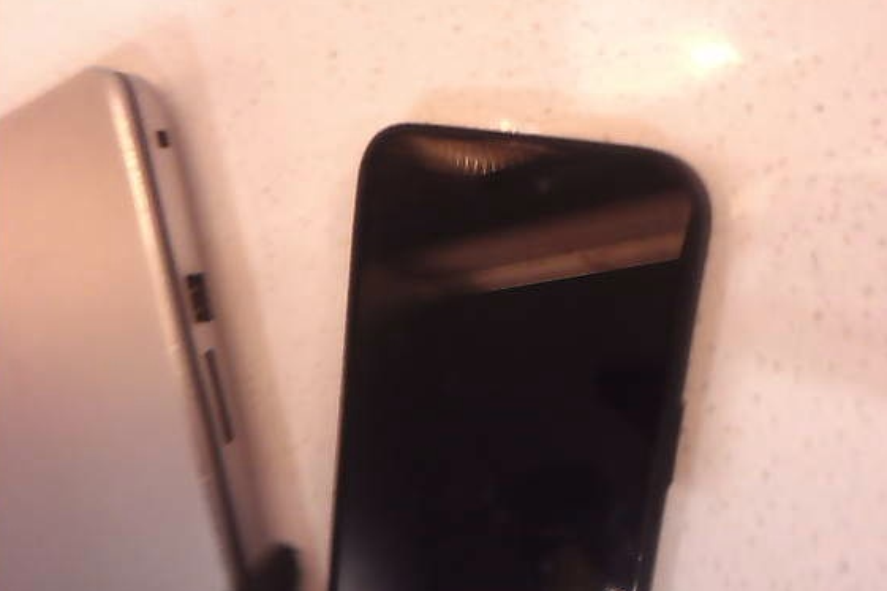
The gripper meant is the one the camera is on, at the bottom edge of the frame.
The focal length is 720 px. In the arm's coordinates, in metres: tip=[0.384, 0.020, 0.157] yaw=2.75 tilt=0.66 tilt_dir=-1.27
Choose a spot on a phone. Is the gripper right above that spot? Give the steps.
Phone: at (511, 408)
Spot straight below the gripper: (585, 460)
Offset right in the image ~ -0.016 m
Offset up in the image ~ 0.008 m
Image right, in the arm's axes = (cos(yaw), sin(yaw)) = (cos(2.75), sin(2.75)) = (-0.924, 0.382)
Image up, in the arm's axes = (-sin(yaw), cos(yaw)) = (-0.382, -0.924)
Move = offset right * image right + offset up * image up = -0.016 * (-0.924, 0.382) + 0.008 * (-0.382, -0.924) = (0.012, -0.014) m
Goal = tip + move = (0.384, 0.020) + (0.012, -0.014) = (0.396, 0.006) m
Length of the move = sqrt(0.012**2 + (-0.014)**2) = 0.018 m
Lined up (within 0.02 m)? 0.018 < 0.02, so yes
